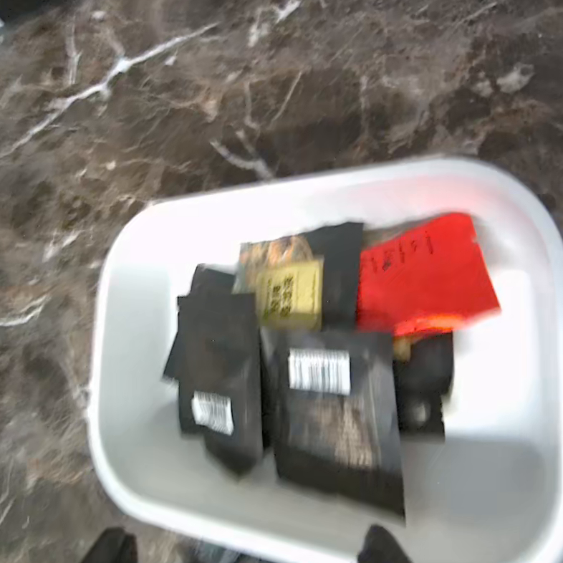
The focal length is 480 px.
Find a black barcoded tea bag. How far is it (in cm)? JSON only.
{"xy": [328, 372], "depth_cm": 24.3}
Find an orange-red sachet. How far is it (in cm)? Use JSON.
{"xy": [424, 273], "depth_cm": 23.4}
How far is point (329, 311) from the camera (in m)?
0.255
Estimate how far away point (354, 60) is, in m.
0.302
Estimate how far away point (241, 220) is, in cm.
28.1
